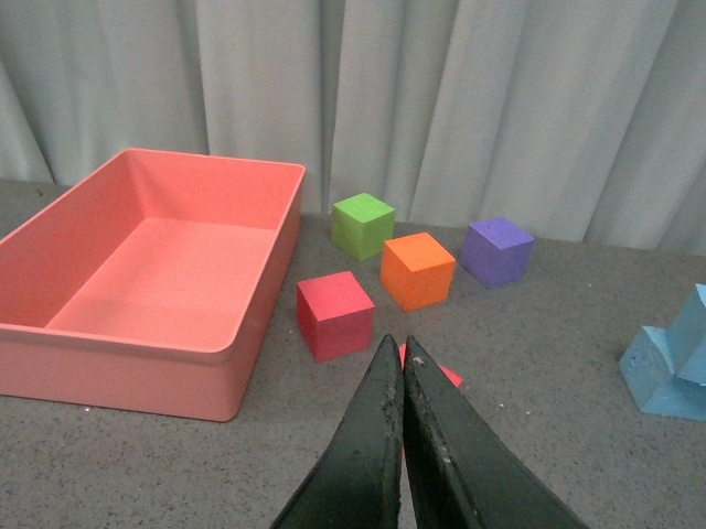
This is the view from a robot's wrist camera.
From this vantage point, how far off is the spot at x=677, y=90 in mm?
~542 millimetres
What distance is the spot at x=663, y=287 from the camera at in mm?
~589 millimetres
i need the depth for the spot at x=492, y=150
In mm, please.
~597 millimetres
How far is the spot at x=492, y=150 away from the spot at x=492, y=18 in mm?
~163 millimetres
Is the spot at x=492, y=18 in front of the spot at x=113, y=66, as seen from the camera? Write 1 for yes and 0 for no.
1
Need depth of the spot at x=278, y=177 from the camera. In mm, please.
~579 millimetres
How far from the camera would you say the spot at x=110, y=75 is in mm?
~608 millimetres
